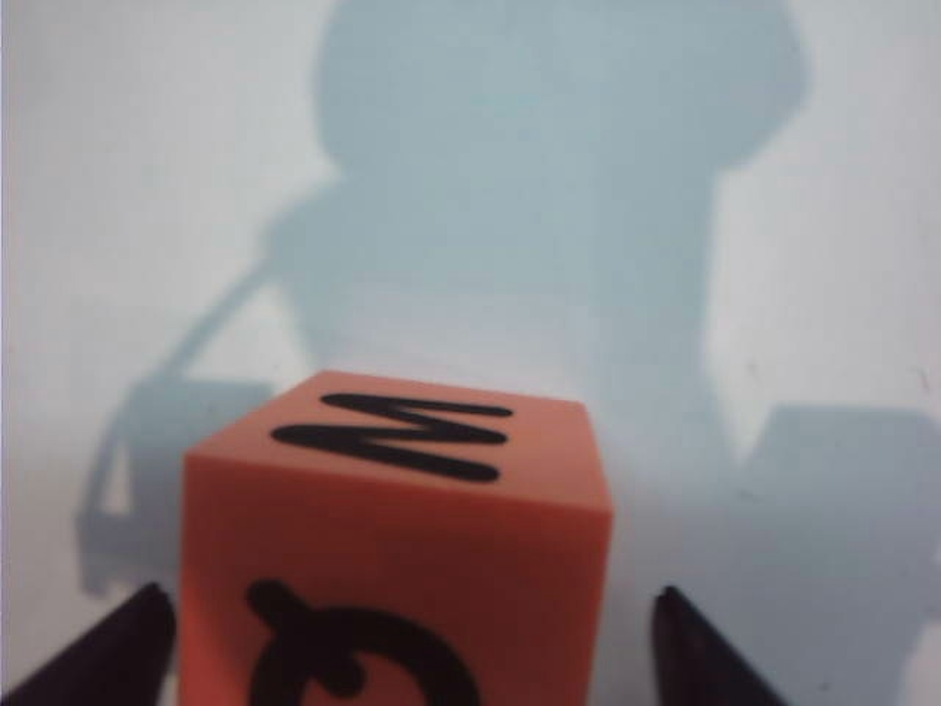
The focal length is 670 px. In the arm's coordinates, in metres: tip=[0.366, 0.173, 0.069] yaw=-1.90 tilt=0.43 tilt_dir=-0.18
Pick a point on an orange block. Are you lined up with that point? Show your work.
Orange block: at (397, 537)
Spot straight below the gripper: (416, 611)
Offset right in the image ~ 0.000 m
Offset up in the image ~ 0.016 m
Image right, in the arm's axes = (cos(yaw), sin(yaw)) = (cos(-1.90), sin(-1.90)) = (-0.323, -0.946)
Image up, in the arm's axes = (-sin(yaw), cos(yaw)) = (0.946, -0.323)
Move = offset right * image right + offset up * image up = 0.000 * (-0.323, -0.946) + 0.016 * (0.946, -0.323) = (0.015, -0.005) m
Goal = tip + move = (0.366, 0.173) + (0.015, -0.005) = (0.381, 0.168) m
Length of the move = sqrt(0.015**2 + (-0.005)**2) = 0.016 m
Lined up (within 0.02 m)? 0.016 < 0.02, so yes
